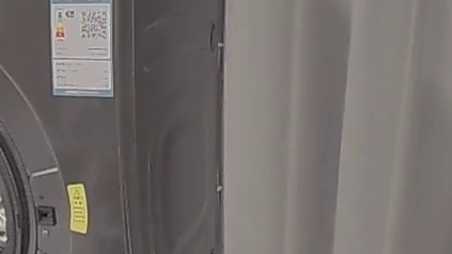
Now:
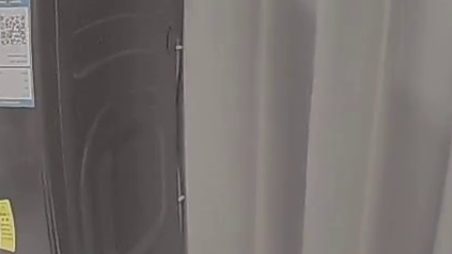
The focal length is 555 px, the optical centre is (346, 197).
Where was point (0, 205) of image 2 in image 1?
[73, 189]
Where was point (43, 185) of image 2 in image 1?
[117, 170]
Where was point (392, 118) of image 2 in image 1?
[418, 114]
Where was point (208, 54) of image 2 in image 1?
[247, 52]
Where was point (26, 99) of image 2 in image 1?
[104, 89]
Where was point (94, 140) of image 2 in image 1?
[157, 130]
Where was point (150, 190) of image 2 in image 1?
[196, 180]
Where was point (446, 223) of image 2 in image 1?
out of view
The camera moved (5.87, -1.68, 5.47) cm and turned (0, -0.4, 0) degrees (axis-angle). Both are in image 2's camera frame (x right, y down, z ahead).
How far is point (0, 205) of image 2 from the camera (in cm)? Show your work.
In image 1: (73, 189)
Lens distortion: too large to triangulate
Depth by eye ~ 49.0 cm
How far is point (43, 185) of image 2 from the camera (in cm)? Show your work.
In image 1: (117, 170)
Lens distortion: too large to triangulate
Depth by eye ~ 48.5 cm
